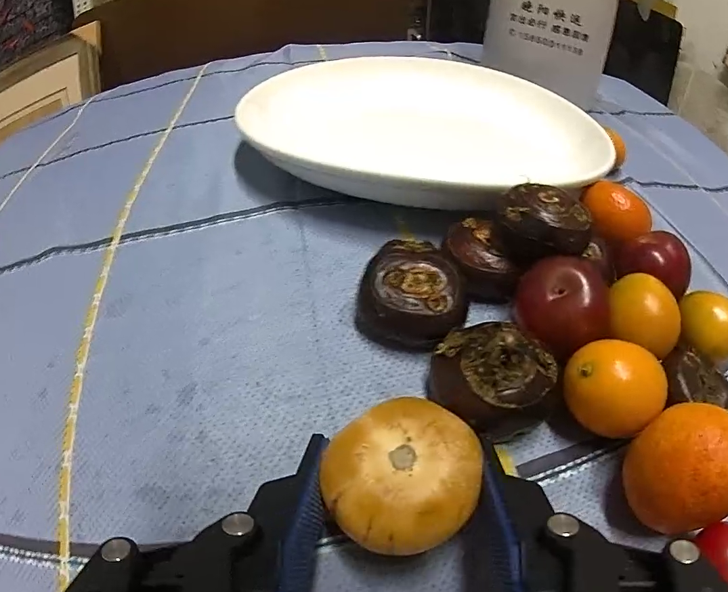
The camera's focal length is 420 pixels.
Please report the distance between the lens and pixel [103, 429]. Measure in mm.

130

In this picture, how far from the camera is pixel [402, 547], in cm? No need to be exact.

9

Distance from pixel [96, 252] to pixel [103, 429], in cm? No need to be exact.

12

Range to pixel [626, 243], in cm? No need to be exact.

17

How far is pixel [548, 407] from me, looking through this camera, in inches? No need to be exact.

5

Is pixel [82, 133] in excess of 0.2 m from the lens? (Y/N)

Y

